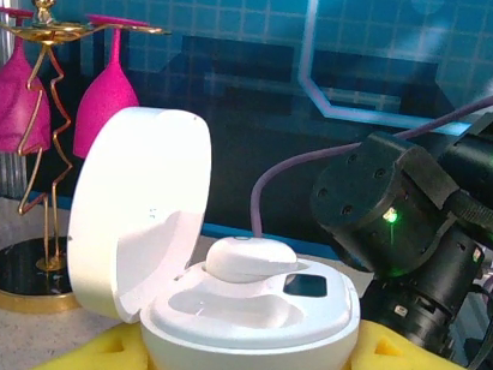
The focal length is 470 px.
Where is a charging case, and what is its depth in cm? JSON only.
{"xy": [250, 358], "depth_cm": 7.2}
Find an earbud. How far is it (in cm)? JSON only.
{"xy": [236, 260], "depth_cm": 9.0}
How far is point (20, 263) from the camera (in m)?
0.561
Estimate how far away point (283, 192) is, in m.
0.751
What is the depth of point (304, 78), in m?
0.693
